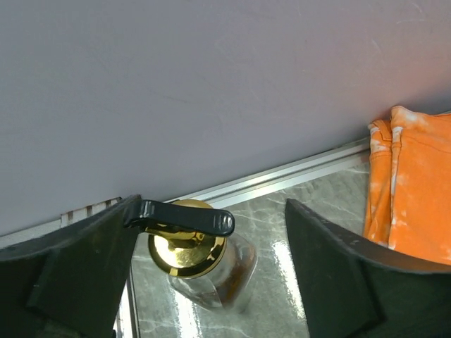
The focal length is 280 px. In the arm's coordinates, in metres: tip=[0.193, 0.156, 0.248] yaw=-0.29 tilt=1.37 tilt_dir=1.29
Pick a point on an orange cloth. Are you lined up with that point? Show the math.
Orange cloth: pixel (407, 220)
Spot straight below the gripper: (229, 269)
Offset right in the picture ≈ 0.213 m
Offset up in the picture ≈ 0.048 m
Picture right, in the arm's axes = (cos(yaw), sin(yaw)) = (cos(-0.29), sin(-0.29)) = (0.958, -0.286)
Picture up, in the arm's axes = (-sin(yaw), cos(yaw)) = (0.286, 0.958)
Move = offset right · picture right + offset up · picture up = 0.213 · (0.958, -0.286) + 0.048 · (0.286, 0.958) = (0.218, -0.015) m
New position = tip + move = (0.193, 0.156) + (0.218, -0.015) = (0.411, 0.141) m
Distance to move = √(0.218² + (-0.015)²) = 0.219 m
Lined up (within 0.02 m)? 0.219 ≥ 0.02, so no
